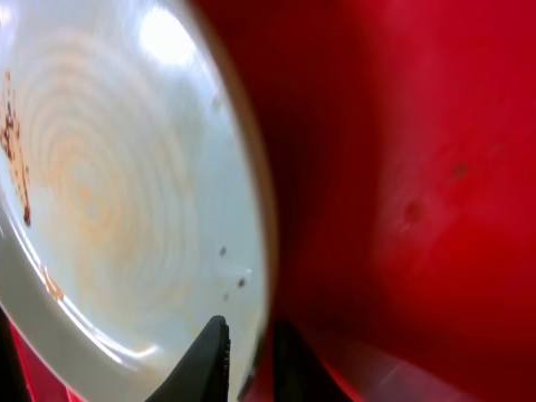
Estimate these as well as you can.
Which way is the plate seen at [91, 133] from the hand, and how far along each of the hand's axes? I need it in cm.
Answer: left 5.8, up 3.8 and forward 5.8
